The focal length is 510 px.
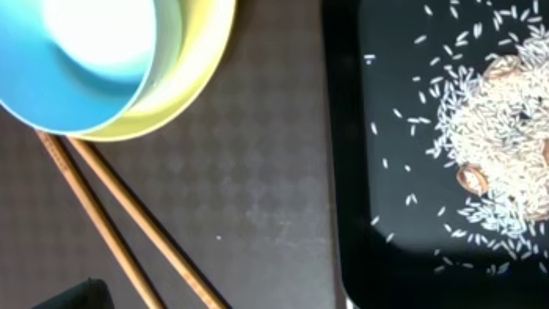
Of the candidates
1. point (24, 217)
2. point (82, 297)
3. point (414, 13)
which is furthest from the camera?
point (24, 217)

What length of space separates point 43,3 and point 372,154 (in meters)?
0.225

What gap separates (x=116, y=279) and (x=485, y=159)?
259 millimetres

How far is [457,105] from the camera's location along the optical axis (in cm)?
26.7

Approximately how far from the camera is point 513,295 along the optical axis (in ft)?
0.868

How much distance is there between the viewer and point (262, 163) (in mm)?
316

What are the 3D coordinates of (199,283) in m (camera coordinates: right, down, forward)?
(-0.046, 0.083, 0.345)

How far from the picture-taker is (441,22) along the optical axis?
0.863ft

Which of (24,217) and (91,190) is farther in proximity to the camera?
(24,217)

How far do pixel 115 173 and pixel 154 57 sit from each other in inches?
4.26

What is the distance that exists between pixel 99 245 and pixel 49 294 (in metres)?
0.061

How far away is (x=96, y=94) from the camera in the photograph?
0.335 metres

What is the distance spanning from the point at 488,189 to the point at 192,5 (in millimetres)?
201

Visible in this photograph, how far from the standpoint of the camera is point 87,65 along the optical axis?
0.343m

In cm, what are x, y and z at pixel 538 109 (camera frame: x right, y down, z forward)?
(14.0, -2.4, 25.0)

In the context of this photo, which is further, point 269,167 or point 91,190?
point 91,190

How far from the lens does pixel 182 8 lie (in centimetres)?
31.1

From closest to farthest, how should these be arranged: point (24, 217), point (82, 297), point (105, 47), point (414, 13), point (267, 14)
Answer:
point (82, 297) → point (414, 13) → point (267, 14) → point (105, 47) → point (24, 217)

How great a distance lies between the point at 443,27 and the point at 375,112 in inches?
2.36

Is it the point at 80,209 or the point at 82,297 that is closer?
the point at 82,297

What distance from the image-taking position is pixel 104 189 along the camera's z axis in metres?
0.361

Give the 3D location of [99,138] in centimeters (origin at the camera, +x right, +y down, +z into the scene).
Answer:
(-10.6, -1.0, 33.6)

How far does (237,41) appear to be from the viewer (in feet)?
1.010
